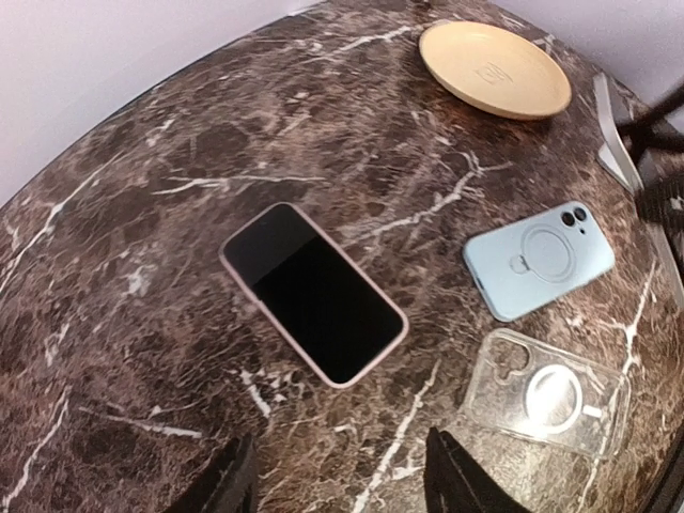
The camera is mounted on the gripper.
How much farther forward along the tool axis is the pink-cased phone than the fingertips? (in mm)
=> 175 millimeters.
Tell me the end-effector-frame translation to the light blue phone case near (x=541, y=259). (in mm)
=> 174 millimeters to the right; 27 millimeters down; 193 millimeters forward.
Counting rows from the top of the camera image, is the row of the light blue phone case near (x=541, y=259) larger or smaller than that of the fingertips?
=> Smaller.
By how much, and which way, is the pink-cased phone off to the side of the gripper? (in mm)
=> 17 millimeters to the left.
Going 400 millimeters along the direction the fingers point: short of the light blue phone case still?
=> No.
